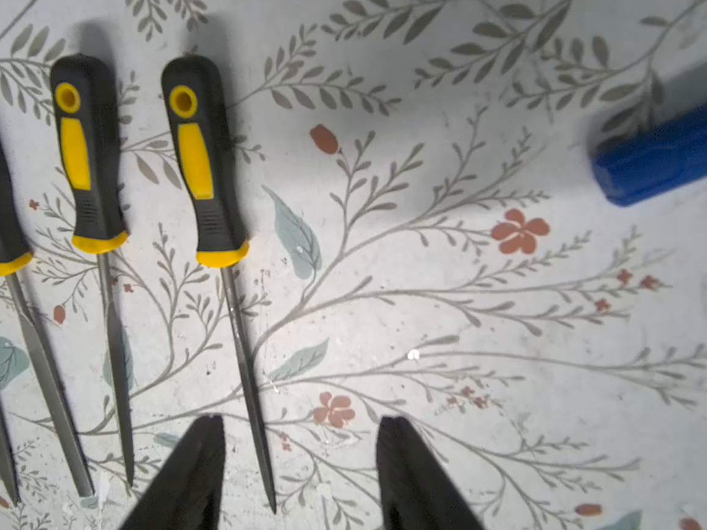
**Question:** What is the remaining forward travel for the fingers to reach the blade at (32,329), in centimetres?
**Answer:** 6.8

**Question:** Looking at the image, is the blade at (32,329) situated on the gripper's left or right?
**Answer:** left

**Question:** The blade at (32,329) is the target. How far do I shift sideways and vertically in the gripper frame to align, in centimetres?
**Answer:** left 11.6, down 3.3

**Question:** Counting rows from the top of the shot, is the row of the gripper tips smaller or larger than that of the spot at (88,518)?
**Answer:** smaller

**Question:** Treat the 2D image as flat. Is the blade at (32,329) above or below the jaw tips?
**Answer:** above

